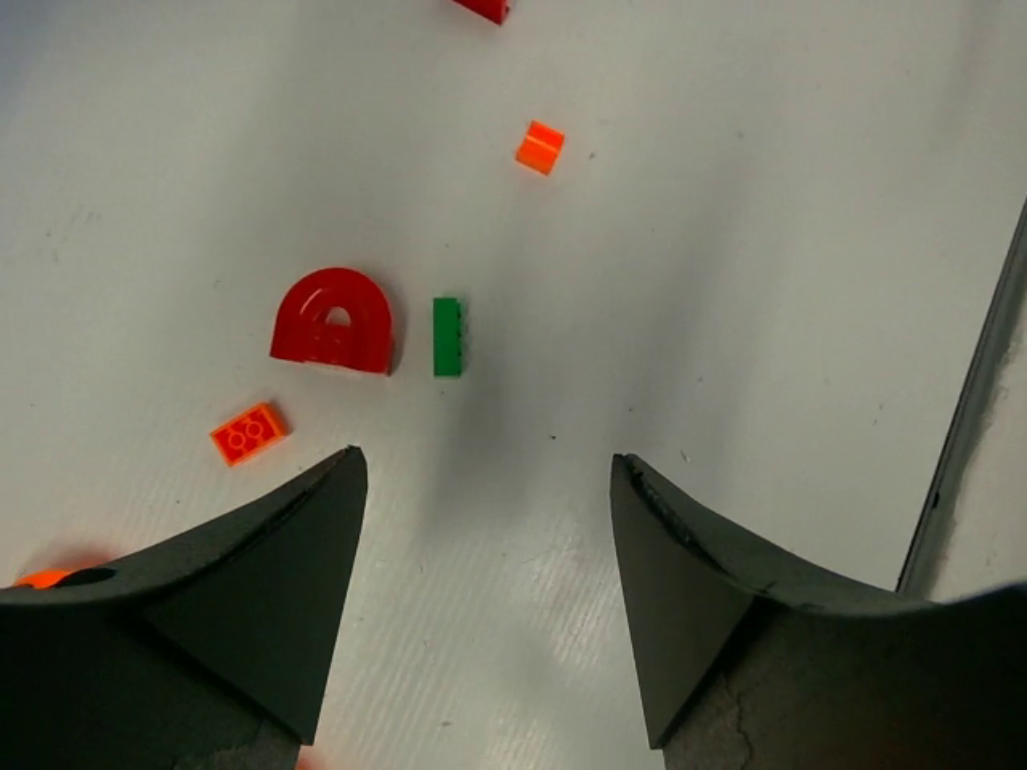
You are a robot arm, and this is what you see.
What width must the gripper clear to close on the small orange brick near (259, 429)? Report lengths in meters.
0.016m
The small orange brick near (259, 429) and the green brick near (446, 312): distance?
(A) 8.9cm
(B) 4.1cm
A
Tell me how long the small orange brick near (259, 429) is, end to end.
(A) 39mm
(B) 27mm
B
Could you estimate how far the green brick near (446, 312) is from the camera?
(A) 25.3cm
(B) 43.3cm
A
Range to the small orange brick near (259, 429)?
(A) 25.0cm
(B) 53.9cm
A
